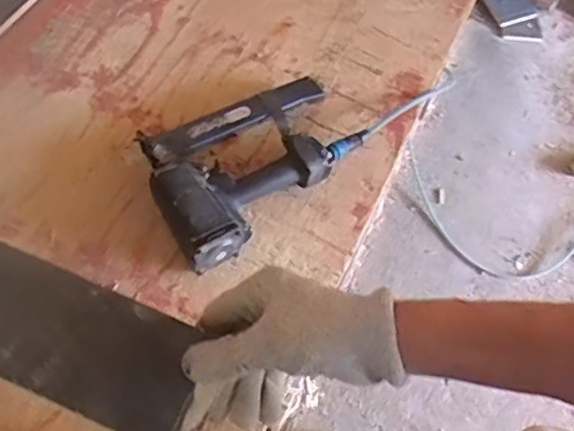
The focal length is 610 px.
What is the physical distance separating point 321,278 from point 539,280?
1.062m

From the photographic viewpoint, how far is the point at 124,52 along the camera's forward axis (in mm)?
1011

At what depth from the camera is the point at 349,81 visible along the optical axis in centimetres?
105.1

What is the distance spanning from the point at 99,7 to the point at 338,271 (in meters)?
0.618

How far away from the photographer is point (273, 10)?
1.102 meters

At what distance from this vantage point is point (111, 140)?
90.7 centimetres

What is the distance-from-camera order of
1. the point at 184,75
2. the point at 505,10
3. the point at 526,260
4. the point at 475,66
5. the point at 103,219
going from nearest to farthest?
the point at 103,219 < the point at 184,75 < the point at 526,260 < the point at 475,66 < the point at 505,10

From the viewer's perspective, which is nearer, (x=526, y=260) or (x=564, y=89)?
(x=526, y=260)

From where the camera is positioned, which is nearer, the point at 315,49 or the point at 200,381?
the point at 200,381

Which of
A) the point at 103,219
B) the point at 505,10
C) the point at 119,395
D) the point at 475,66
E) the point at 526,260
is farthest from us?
the point at 505,10

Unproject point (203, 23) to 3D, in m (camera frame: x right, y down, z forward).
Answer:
(-0.147, -0.336, 1.068)

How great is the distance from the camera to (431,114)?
1.901 m

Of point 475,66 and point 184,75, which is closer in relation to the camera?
point 184,75

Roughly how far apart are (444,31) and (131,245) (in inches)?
27.67

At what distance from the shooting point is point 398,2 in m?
1.166

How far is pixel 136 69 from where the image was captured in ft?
3.276

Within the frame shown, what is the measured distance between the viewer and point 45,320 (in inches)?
15.72

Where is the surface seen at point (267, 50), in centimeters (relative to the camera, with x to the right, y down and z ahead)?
(-3.4, -28.4, 105.7)

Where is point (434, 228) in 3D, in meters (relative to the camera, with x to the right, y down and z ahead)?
(0.407, 0.037, 1.721)

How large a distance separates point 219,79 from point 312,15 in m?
0.229

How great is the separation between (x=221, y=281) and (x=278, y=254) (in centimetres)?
8.9

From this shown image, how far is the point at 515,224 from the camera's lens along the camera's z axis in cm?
179.0

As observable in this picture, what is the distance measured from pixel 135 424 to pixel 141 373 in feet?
0.105
